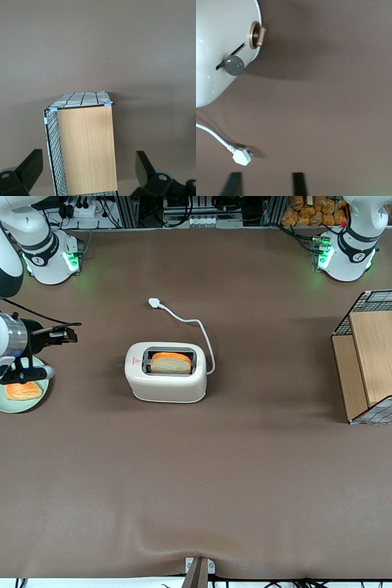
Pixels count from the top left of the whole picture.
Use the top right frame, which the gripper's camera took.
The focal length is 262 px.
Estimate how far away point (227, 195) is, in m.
0.121
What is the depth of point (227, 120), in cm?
54.1
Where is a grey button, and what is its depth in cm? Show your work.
Pixel: (234, 65)
Endpoints: (226, 57), (241, 73)
Span in pixels = √((241 − 226)² + (73 − 57)²) = 22 px
Real span ≈ 2.4 cm
Depth = focal length × real span / span in pixels = 262 × 2.4 / 22 = 28.6 cm
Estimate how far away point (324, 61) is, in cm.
40.9
